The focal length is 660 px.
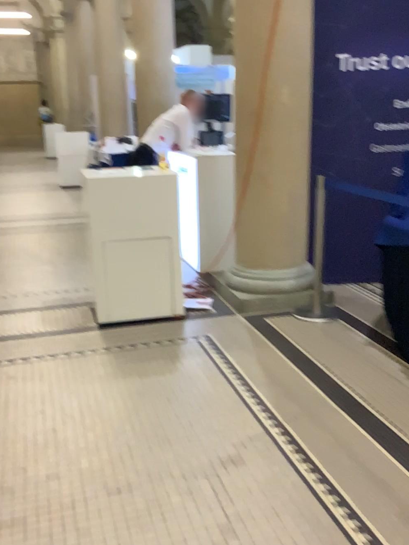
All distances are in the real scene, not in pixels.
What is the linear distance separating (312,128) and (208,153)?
2.66 ft

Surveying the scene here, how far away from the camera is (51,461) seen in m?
2.73

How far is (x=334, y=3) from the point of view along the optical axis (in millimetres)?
4757

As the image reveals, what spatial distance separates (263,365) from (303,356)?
276mm

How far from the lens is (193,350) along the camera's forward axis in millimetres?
3951

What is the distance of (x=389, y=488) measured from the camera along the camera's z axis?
8.04 feet

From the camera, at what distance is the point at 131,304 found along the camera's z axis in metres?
4.43

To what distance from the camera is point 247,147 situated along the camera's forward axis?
4582 millimetres

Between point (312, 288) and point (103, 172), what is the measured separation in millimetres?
1659

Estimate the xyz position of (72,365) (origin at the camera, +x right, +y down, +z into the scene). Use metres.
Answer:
(-0.75, 0.53, 3.76)

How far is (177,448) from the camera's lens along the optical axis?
2.80 m

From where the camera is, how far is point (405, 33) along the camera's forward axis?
4.77m

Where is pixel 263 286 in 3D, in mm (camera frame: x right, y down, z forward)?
(418, 95, 4662)

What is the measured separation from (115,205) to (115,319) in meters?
0.76

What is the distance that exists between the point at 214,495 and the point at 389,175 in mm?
3069

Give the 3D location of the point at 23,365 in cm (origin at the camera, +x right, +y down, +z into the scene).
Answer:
(-104, 54, 378)

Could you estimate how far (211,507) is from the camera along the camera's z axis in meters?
2.39

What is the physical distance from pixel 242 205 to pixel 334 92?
1.12 m

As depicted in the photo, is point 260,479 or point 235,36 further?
point 235,36
